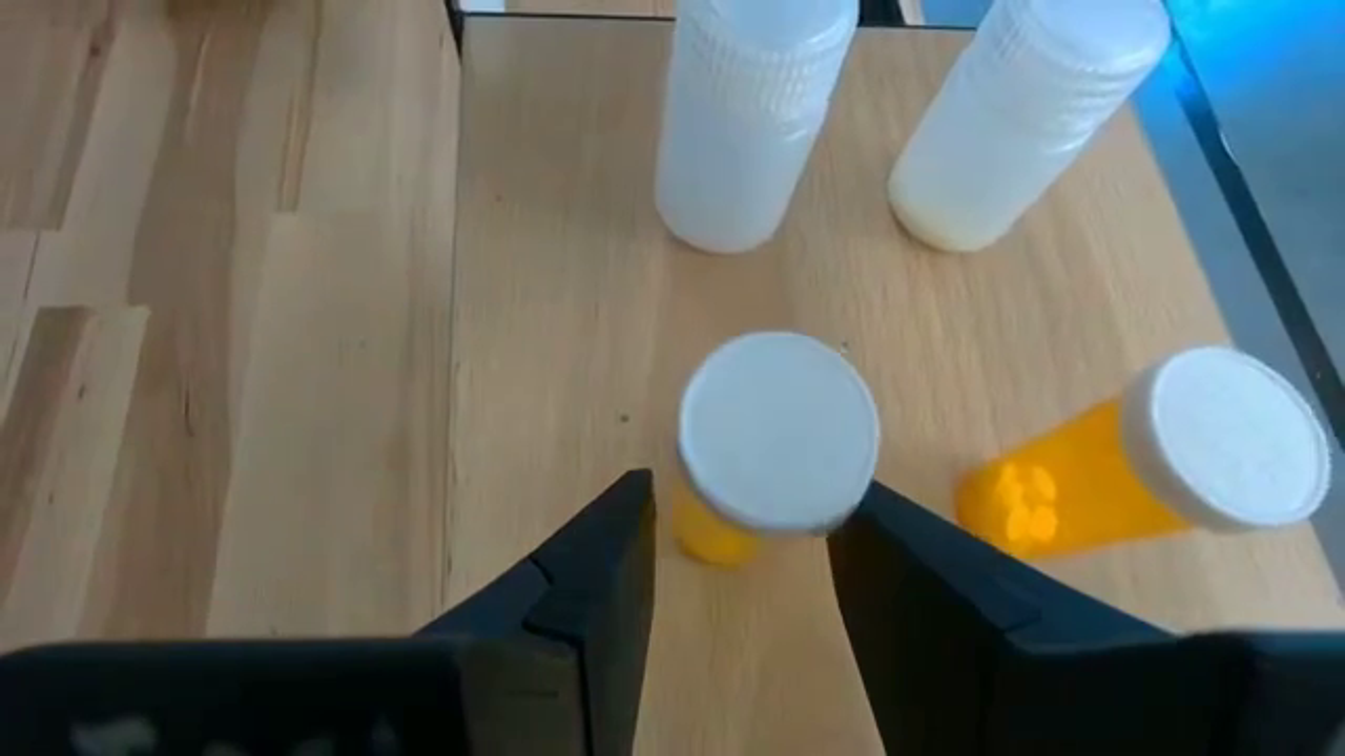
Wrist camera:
Sweeping the yellow bottle seen at (1198,452) farther from the white cap seen at (778,423): fingers go on which side of the yellow bottle seen at (1198,452), right or left, in the camera view?
A: right
B: left
B
Turning the picture a quarter turn clockwise, is the yellow bottle seen at (1198,452) then below or above the white cap seen at (778,423)?
A: below
B: above
A
